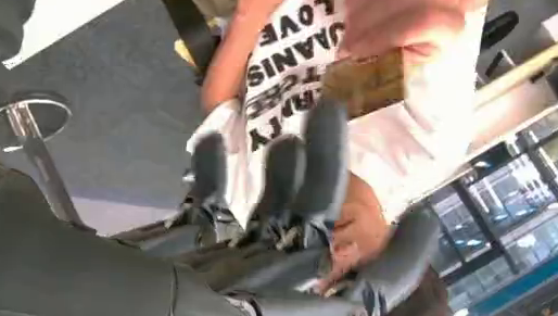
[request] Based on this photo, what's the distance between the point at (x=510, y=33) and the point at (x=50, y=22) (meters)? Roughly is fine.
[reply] Approximately 2.6 m.
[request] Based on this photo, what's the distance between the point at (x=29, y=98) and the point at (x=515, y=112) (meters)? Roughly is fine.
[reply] Approximately 2.4 m.
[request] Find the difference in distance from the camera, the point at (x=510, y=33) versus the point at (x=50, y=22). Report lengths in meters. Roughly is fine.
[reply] Approximately 2.0 m.
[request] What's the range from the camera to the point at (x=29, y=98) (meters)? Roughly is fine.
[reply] Approximately 1.8 m.
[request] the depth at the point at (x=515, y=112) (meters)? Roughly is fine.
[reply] Approximately 2.7 m.
